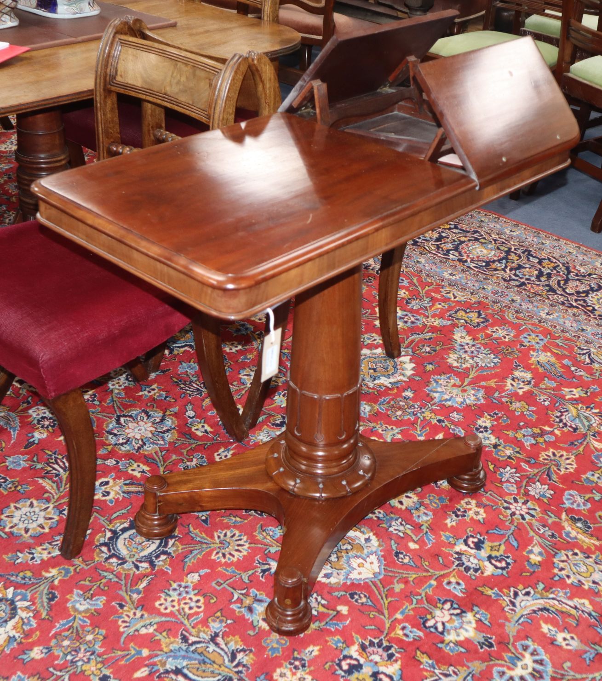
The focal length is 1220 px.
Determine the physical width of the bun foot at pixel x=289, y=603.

0.07 metres

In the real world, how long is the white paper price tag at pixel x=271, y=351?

0.12 metres

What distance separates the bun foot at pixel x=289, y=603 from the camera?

2.17 metres

